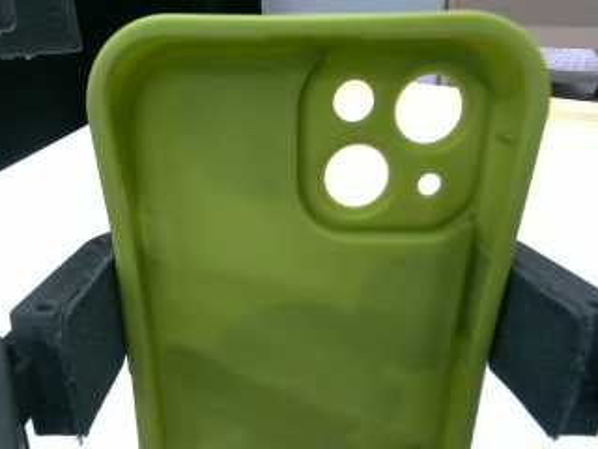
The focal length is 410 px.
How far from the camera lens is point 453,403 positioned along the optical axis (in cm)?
8.5

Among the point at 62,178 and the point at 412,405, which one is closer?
the point at 412,405

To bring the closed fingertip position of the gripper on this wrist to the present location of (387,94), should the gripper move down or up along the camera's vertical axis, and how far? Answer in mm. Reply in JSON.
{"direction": "up", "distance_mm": 27}

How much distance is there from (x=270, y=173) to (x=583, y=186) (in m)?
0.299

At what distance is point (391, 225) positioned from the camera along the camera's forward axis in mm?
75

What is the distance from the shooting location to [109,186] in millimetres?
63

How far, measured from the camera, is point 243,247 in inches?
2.91

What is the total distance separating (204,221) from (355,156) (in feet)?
0.977

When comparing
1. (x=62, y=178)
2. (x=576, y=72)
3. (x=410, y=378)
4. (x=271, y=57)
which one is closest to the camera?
(x=271, y=57)

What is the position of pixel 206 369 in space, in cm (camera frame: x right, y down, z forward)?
(-1.9, 3.0, 8.3)

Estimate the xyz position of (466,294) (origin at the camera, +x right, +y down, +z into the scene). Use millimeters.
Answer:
(32, 13, 80)

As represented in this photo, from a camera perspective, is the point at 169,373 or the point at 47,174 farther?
the point at 47,174

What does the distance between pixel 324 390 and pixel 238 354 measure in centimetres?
2.0

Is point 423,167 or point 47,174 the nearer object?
point 423,167

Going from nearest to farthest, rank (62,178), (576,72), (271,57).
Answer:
(271,57), (62,178), (576,72)

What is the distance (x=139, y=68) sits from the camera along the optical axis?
0.201 ft

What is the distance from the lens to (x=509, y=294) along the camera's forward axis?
3.04 inches

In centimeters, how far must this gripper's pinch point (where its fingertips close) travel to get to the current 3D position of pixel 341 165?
24.3

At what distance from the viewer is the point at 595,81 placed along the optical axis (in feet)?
5.163

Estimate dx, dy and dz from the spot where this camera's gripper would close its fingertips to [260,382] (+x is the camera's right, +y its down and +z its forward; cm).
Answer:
(-0.7, 2.7, -2.8)

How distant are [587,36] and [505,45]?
4.739ft

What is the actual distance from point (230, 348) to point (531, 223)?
0.250 m

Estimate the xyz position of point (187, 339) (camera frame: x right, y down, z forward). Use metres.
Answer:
(-0.022, 0.023, 0.079)

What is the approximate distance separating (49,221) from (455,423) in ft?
1.148

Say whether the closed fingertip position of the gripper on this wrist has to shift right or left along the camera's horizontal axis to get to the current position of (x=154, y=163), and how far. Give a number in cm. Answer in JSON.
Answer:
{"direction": "left", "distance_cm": 2.3}

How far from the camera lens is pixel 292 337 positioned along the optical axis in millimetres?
81

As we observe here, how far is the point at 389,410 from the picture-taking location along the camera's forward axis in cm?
8.9
